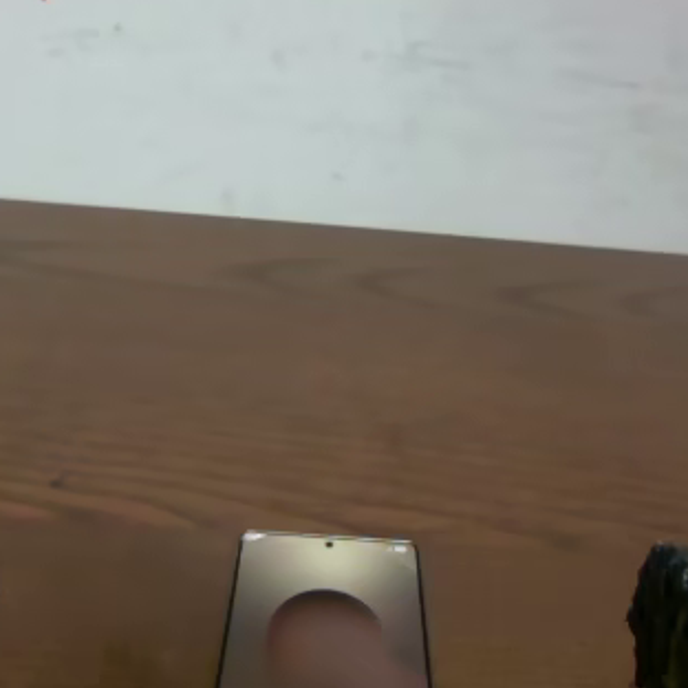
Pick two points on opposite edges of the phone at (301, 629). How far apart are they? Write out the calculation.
Physical size ≈ 7.8 cm
Edges: (226, 629), (424, 629)
Apparent size = 424 − 226 = 198 px
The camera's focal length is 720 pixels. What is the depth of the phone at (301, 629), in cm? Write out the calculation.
Depth = focal length × physical size / apparent size = 720 × 7.8 / 198 = 28.4 cm
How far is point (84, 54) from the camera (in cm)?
56.0
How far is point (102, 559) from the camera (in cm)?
30.3
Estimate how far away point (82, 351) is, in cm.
43.1
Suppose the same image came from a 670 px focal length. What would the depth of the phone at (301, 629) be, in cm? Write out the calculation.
Depth = focal length × physical size / apparent size = 670 × 7.8 / 198 = 26.4 cm
